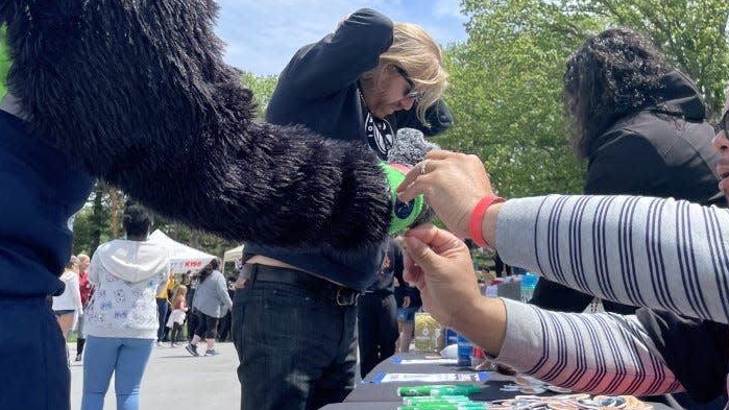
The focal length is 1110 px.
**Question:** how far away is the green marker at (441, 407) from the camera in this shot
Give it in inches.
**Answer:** 68.2 in

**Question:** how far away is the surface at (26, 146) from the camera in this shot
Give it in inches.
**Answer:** 43.1 in

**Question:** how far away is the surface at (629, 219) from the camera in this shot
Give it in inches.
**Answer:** 45.1 in

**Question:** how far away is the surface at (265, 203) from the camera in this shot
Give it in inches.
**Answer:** 44.4 in

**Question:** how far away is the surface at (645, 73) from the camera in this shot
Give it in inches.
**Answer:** 92.3 in

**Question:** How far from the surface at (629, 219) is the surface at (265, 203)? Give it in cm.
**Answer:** 37.3 cm

